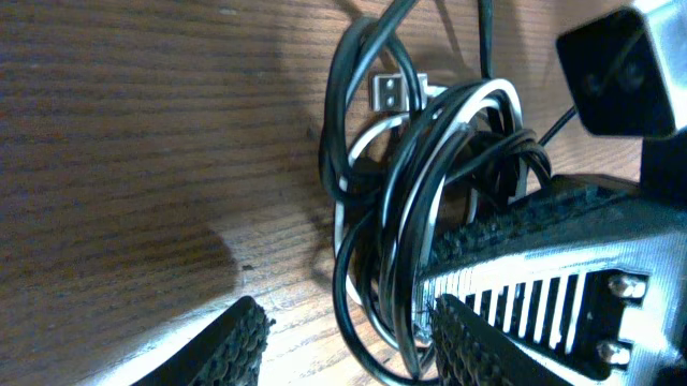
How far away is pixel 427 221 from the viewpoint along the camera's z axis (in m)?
0.113

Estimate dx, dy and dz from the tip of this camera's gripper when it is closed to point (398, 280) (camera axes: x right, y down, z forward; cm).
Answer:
(1.8, -0.6, 1.7)

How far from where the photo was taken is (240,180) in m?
0.103

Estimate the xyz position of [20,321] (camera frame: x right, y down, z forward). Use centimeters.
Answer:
(-7.3, 2.9, 7.7)

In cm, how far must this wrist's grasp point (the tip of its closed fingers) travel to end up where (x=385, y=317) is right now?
3.2

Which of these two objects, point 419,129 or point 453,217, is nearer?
point 419,129

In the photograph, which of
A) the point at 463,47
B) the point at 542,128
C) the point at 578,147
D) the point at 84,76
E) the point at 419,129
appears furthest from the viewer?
the point at 578,147

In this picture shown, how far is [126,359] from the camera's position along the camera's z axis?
3.60 inches

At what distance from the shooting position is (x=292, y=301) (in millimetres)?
121

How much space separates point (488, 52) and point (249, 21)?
0.114m

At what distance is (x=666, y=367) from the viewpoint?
101 millimetres

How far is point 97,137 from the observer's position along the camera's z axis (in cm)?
8.0

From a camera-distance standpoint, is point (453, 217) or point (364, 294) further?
point (453, 217)

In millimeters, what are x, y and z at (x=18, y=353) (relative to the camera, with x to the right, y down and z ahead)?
(-74, 36, 78)

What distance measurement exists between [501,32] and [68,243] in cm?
19.3

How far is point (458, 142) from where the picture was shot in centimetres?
11.9

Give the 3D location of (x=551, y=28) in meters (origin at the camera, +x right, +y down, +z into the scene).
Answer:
(0.120, -0.097, 0.202)

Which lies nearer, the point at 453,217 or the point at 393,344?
the point at 393,344

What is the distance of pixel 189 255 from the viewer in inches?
3.83

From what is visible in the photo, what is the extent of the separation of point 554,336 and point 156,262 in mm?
122

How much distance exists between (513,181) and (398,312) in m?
0.081

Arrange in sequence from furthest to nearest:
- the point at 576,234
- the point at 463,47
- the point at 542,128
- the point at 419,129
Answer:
the point at 542,128, the point at 463,47, the point at 419,129, the point at 576,234

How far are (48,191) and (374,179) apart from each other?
0.091 meters

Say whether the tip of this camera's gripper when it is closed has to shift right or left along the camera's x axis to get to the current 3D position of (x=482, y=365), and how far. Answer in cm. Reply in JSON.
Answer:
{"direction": "right", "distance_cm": 3.2}

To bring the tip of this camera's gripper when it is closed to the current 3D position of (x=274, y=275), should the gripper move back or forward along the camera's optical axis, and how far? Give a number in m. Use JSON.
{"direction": "forward", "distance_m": 0.020}

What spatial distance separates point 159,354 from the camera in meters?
0.063

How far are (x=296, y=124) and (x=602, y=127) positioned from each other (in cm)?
11.2
